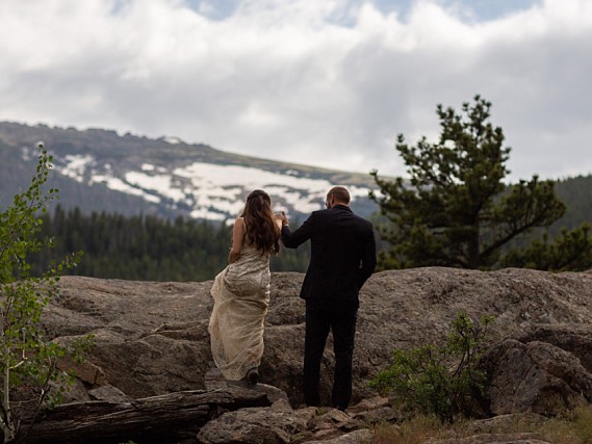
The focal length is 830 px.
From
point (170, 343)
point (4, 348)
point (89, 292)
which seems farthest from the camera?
point (89, 292)

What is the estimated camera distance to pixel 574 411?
1050 centimetres

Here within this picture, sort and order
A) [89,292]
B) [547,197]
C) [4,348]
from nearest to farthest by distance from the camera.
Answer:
[4,348] < [89,292] < [547,197]

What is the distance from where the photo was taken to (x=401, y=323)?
15.4 m

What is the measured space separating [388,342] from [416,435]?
482 cm

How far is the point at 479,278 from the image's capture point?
17.2 meters

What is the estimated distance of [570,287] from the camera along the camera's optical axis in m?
17.9

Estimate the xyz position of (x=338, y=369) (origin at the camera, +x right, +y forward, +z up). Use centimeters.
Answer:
(65, 1258, -223)

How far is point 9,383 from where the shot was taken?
12037 millimetres

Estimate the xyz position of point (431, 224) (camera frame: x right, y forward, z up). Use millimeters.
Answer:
(5464, 33646, -87)

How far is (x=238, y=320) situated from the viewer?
43.8ft

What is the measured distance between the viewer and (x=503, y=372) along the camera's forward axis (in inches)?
467

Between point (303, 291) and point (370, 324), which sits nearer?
point (303, 291)

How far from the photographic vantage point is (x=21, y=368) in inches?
465

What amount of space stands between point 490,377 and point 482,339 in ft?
3.03

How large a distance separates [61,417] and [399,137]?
24935 mm

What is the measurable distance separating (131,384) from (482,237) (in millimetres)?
22763

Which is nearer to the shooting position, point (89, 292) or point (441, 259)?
point (89, 292)

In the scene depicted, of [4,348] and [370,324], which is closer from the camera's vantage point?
[4,348]

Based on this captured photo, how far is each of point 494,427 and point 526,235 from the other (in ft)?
79.5

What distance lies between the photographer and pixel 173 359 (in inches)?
553

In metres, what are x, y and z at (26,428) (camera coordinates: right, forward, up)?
(-3.78, 11.67, -2.91)

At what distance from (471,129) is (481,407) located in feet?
78.4
